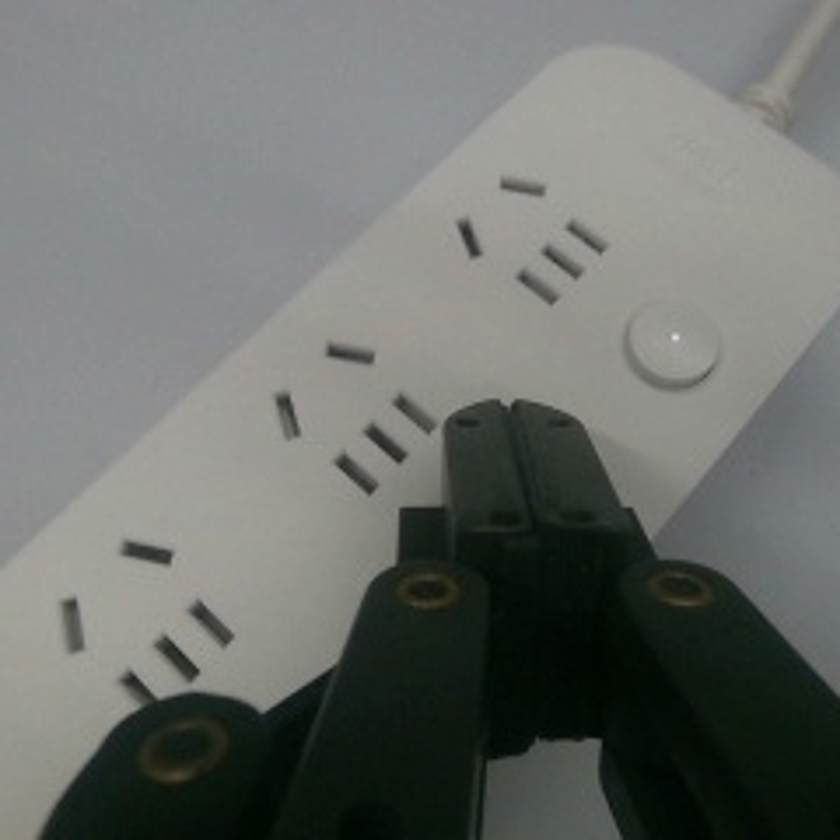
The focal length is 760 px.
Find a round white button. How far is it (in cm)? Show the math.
Location: (673, 344)
Opposite edges: (628, 346), (719, 346)
Size in pixels = 719 − 628 = 91 px
Physical size ≈ 1.4 cm
Depth = focal length × physical size / size in pixels = 760 × 1.4 / 91 = 11.7 cm
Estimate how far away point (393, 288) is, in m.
0.123
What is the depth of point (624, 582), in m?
0.071
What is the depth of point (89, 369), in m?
0.152
